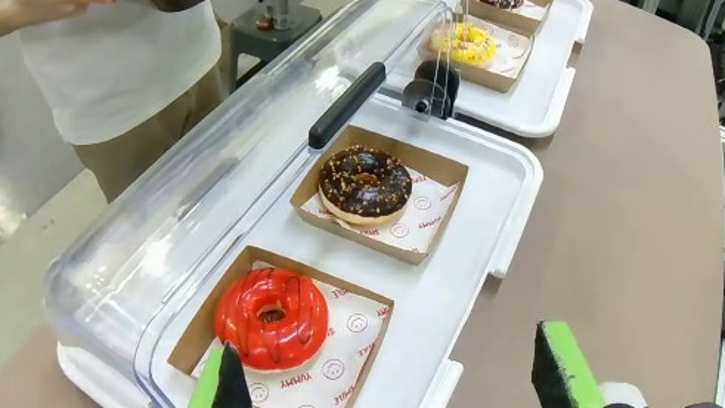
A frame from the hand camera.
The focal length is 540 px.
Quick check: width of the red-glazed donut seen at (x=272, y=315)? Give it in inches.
My estimate is 3.5in.
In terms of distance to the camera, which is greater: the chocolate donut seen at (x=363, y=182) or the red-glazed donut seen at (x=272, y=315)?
The more distant is the chocolate donut.
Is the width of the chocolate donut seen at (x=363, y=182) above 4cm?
Yes.
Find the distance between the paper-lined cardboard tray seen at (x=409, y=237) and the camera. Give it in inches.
I'd estimate 20.2in.
